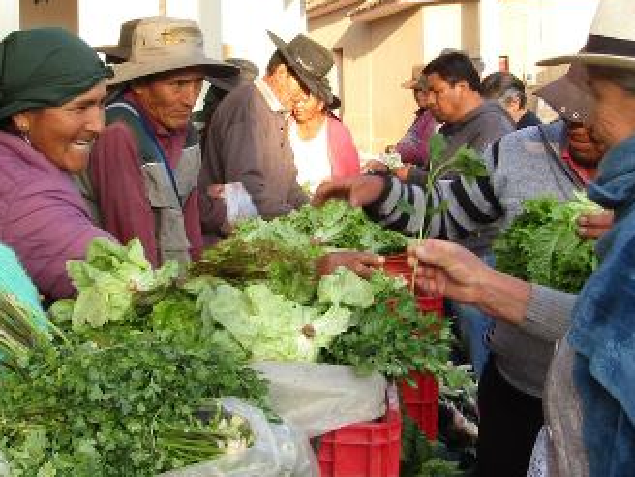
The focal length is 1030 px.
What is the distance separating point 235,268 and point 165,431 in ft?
3.07

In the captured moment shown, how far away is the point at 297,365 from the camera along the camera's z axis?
2.38 m

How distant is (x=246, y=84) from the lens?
21.4ft

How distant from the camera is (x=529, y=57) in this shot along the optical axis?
26.4m

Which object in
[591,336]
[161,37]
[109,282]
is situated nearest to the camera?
[591,336]

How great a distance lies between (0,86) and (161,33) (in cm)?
159

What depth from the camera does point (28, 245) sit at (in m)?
2.98

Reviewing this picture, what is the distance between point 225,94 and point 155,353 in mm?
5588

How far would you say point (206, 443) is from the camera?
1.92 metres

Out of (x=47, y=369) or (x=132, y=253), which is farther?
(x=132, y=253)

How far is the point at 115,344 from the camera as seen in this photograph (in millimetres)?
2152

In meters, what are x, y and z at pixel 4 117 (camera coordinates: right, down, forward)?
(-0.96, -0.37, 3.18)

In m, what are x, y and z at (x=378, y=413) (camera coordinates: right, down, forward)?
(0.14, 0.41, 2.39)

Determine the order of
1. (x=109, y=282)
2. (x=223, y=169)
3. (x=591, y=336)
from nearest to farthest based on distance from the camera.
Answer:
(x=591, y=336) → (x=109, y=282) → (x=223, y=169)

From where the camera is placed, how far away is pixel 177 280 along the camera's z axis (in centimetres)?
265

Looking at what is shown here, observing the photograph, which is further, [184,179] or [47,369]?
[184,179]

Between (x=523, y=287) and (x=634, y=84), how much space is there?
584 millimetres

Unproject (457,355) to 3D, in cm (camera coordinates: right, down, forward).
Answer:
(88, 74, 642)

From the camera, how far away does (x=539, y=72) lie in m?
25.9

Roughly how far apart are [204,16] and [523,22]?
1881cm

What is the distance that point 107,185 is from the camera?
4.03 metres

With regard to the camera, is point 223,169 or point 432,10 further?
point 432,10

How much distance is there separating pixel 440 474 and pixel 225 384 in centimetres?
153
